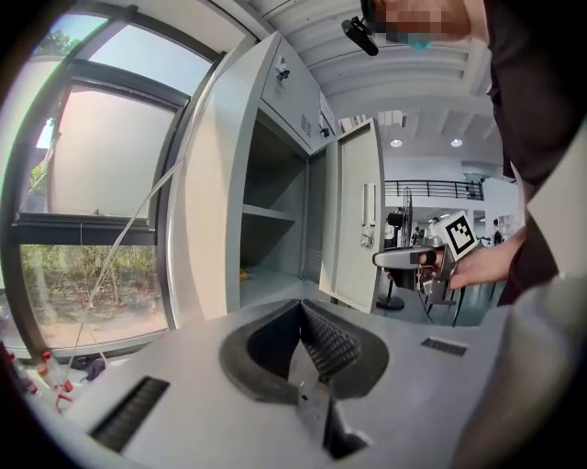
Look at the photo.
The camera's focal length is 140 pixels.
Q1. Which is the more distant of the spot at (416, 205) and the spot at (382, 124)?
A1. spot at (416, 205)

Q2. How far away from the viewer does the spot at (293, 177) sit in m? Digits only.
A2. 0.50

Q3. How far are the spot at (382, 124) and the spot at (407, 173) from each other in m? Digits only.
A3. 2.35

Q4. distance the spot at (221, 307) and the spot at (293, 177)
Use m. Digits only.
A4. 0.46

Q5. the camera and the spot at (407, 173) more than 10 meters apart? Reply YES or NO.
A5. NO

Q6. Which is nearer to us in this shot, the spot at (411, 181) or the spot at (221, 307)?
A6. spot at (221, 307)

